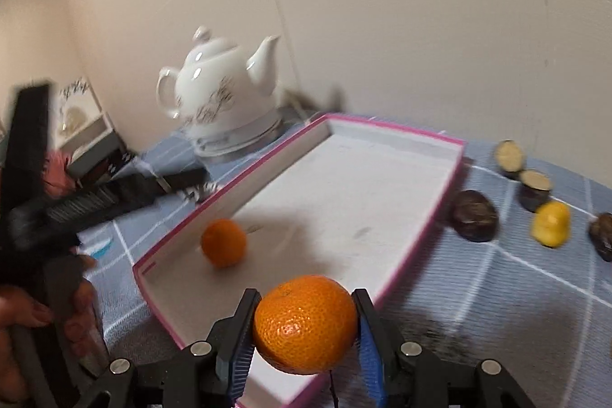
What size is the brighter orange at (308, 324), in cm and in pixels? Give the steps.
True span ≈ 3.7 cm
Edge pixels: (253, 324), (357, 324)
Apparent span = 357 - 253 = 104 px
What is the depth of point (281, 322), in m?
0.089
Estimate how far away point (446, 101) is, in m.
0.306
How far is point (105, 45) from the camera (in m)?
0.936
